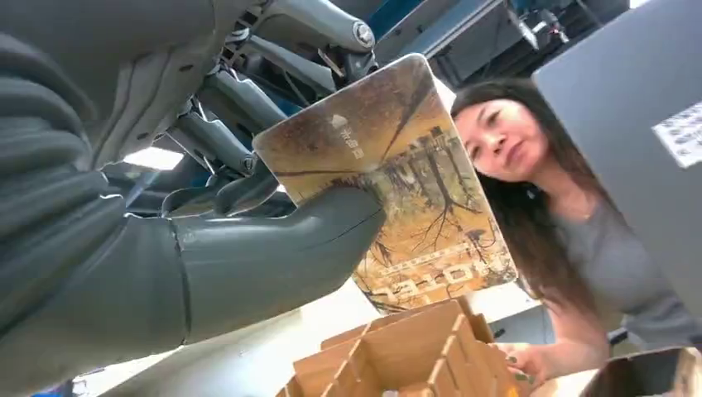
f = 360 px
The depth of the point at (641, 78) is 8.3 in.
Looking at the point at (151, 193) and the point at (387, 337), what sits nearer the lens is the point at (387, 337).
Of the point at (373, 375) and the point at (670, 255), the camera is farther from the point at (373, 375).
The point at (600, 126) lies at roughly 8.8 in from the camera.
The point at (670, 255) lies at a distance from the point at (373, 375) of about 9.1 in.
